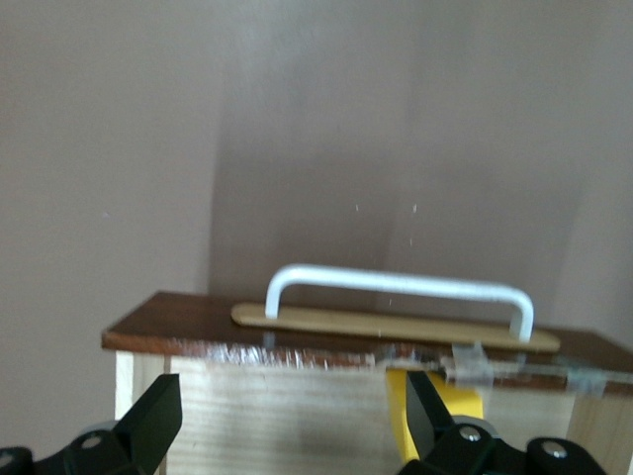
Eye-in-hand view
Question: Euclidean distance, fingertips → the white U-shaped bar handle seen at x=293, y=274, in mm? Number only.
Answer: 70

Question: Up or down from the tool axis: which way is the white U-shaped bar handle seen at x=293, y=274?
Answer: up

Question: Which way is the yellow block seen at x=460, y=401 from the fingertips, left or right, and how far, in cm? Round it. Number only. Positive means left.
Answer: -10

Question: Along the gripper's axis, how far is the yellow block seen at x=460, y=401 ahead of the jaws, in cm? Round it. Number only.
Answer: 6

